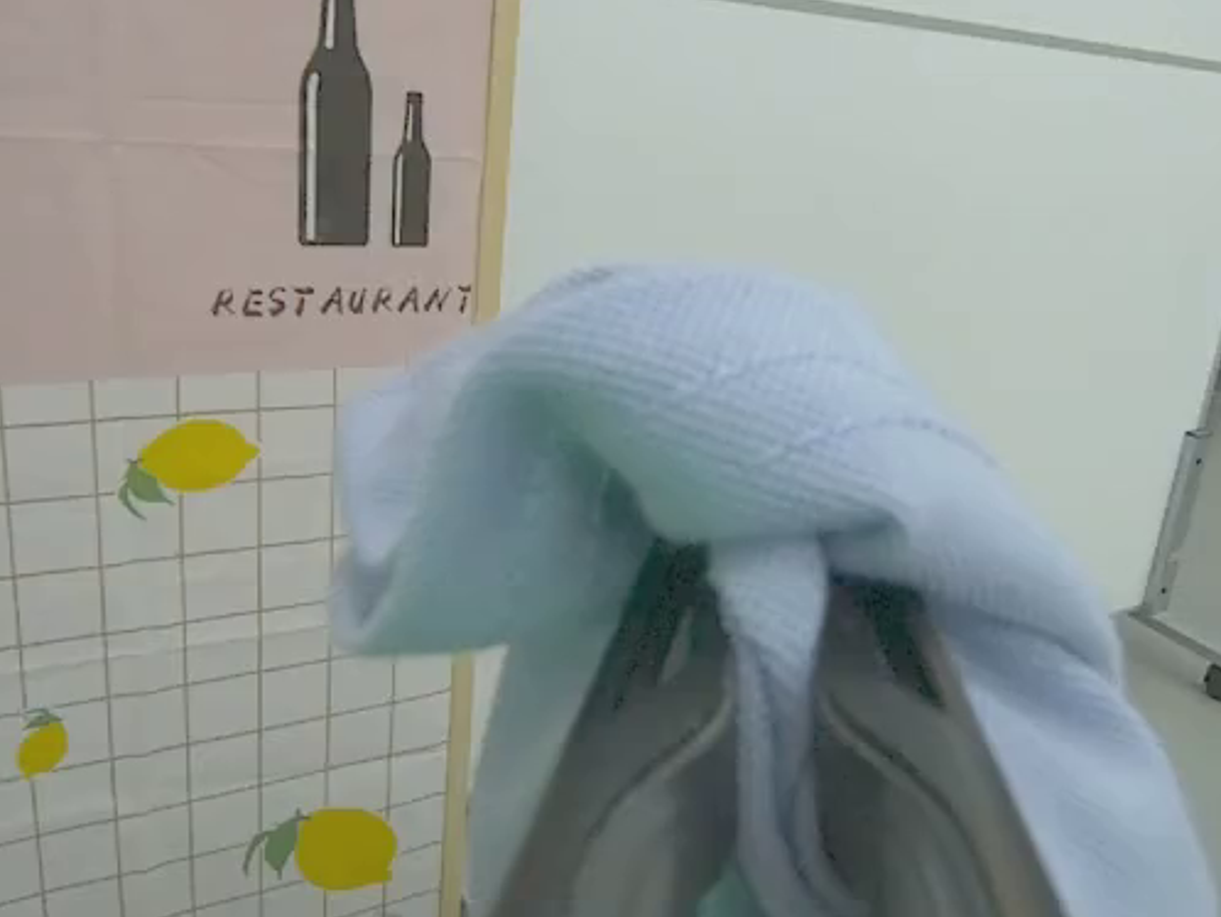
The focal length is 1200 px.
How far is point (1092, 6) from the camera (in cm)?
135.8
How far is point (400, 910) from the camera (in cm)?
103.1
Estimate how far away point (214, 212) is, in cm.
74.8
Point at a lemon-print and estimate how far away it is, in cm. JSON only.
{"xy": [197, 454], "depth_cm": 79.2}
